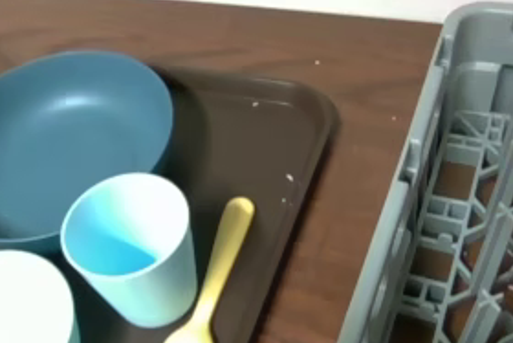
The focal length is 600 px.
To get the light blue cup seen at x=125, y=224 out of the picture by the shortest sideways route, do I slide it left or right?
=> left
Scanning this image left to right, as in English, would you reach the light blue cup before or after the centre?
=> before
